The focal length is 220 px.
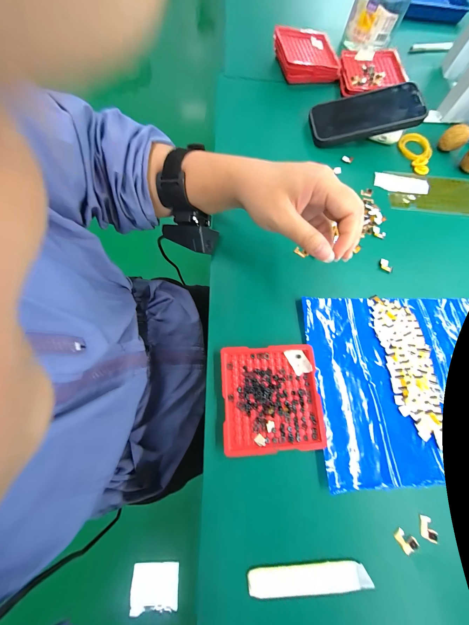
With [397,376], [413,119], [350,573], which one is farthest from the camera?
[413,119]

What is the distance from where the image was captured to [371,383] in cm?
24.7

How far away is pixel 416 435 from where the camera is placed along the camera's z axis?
8.99 inches

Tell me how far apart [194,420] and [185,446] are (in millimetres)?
36

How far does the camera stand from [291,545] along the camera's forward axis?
0.647 ft

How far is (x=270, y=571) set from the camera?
0.19 metres

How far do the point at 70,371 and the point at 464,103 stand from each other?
66.1 centimetres

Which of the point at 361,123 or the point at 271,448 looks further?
the point at 361,123

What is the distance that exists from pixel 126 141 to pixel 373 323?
333 mm

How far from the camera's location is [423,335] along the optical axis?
0.26 meters

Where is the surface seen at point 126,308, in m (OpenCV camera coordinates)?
(-0.130, -0.005, 0.265)

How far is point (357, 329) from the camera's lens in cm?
26.6

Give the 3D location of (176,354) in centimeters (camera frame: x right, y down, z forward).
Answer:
(-7.9, 5.7, 30.1)

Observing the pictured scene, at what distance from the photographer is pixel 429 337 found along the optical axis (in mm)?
265

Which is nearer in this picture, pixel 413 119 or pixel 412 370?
pixel 412 370

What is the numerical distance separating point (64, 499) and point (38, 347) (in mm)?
122

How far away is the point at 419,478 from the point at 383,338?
0.14 metres

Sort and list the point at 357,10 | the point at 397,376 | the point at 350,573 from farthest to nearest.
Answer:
the point at 357,10, the point at 397,376, the point at 350,573

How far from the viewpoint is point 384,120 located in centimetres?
32.8

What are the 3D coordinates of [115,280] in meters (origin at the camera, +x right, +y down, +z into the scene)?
(-0.147, -0.040, 0.274)

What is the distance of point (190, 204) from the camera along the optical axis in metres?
0.24

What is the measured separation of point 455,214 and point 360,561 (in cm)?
44.7

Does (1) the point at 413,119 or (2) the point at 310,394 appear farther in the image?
(1) the point at 413,119
